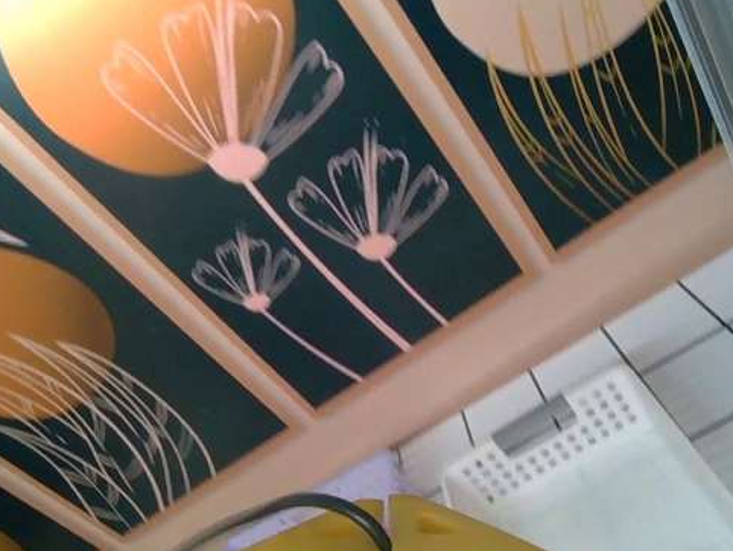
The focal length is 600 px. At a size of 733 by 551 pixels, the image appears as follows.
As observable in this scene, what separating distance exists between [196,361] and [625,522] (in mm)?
486

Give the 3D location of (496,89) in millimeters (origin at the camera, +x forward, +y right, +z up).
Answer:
(600, 128, 183)

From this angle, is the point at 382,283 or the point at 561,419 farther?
the point at 382,283

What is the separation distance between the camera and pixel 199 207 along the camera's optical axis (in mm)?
627

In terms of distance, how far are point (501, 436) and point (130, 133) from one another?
463 millimetres

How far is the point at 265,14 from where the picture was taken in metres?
0.553

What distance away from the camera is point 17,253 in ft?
2.066

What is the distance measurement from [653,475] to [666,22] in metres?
0.430

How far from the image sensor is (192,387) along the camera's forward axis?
2.375 feet

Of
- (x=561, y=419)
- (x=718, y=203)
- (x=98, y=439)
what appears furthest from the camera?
(x=98, y=439)

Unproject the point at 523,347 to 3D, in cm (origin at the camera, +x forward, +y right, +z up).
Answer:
(73.9, 19.5, -9.0)

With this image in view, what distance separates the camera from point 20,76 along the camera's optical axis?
557mm

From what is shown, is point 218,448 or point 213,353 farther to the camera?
point 218,448

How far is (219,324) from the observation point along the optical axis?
689 mm

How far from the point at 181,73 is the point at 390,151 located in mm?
211

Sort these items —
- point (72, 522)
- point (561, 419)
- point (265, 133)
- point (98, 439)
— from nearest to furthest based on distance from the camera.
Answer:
1. point (561, 419)
2. point (265, 133)
3. point (98, 439)
4. point (72, 522)

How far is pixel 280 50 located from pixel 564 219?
0.349m

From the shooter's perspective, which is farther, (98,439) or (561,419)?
(98,439)

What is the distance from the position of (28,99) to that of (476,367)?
56.0cm

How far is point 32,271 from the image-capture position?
25.22 inches

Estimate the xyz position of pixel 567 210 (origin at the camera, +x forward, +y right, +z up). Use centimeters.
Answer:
(66.3, 22.2, 7.1)

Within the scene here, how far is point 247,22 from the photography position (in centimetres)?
55.4

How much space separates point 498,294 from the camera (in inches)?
27.67
